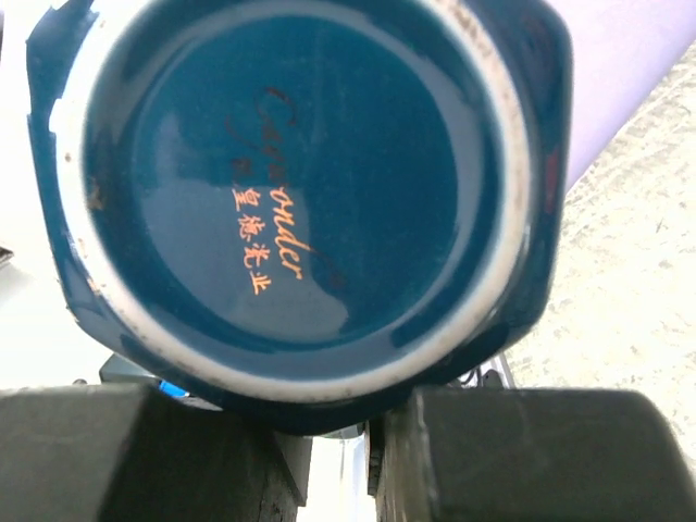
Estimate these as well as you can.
camera depth of the spot at pixel [223, 225] ... 0.069 m.
the spot at pixel [397, 233] camera range ... 0.070 m.
the spot at pixel [159, 26] observed depth ... 0.061 m.
depth order the spot at pixel [657, 364] vs the spot at pixel [534, 272] - farther ... The spot at pixel [657, 364].
the spot at pixel [477, 33] distance from viewpoint ... 0.063 m.
camera range to the spot at pixel [207, 95] ... 0.066 m.
